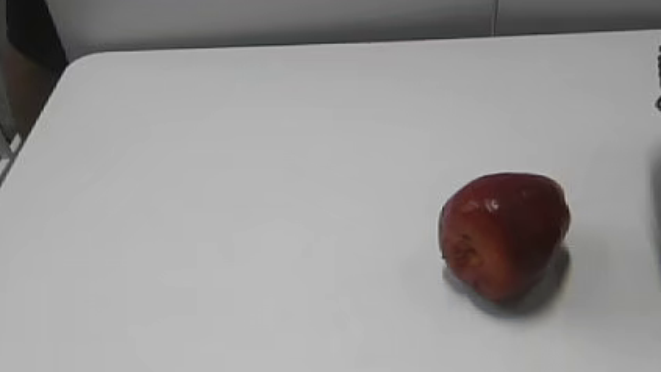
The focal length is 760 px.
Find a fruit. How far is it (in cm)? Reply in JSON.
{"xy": [502, 227], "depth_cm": 42.3}
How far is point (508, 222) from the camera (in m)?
0.423
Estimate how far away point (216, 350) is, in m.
0.460
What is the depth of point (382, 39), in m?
0.727
